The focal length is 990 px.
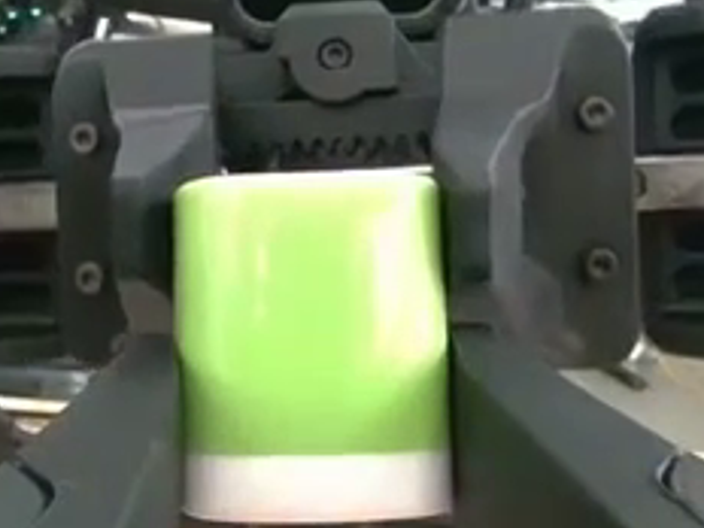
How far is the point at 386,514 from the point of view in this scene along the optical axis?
9.9 centimetres

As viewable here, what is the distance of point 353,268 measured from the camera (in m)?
0.101

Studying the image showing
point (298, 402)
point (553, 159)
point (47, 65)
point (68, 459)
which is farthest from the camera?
point (47, 65)

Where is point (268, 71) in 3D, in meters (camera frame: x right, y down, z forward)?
(-0.016, -0.036, 0.183)

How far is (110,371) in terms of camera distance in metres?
0.092

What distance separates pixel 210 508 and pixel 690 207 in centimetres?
10.7

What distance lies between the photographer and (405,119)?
177mm

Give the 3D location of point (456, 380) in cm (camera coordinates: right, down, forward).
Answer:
(1.0, 1.1, 10.0)

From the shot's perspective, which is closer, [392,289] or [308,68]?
[392,289]

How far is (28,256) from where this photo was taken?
0.606 ft

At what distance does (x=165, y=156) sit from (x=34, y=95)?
58mm

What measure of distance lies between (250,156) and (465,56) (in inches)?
1.76

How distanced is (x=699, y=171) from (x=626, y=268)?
0.083ft

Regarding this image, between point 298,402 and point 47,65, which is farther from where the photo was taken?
point 47,65

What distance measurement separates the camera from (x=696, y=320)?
183mm

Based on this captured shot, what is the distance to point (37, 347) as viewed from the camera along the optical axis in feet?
0.609

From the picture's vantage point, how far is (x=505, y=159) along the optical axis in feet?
0.402

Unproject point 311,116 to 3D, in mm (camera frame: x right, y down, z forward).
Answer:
(-8, -27, 179)

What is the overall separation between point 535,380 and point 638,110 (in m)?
0.094

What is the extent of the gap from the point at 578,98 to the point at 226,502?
88mm

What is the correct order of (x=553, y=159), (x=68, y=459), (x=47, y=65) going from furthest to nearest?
(x=47, y=65) → (x=553, y=159) → (x=68, y=459)

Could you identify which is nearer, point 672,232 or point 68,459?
point 68,459

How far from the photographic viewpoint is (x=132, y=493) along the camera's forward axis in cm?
7.0
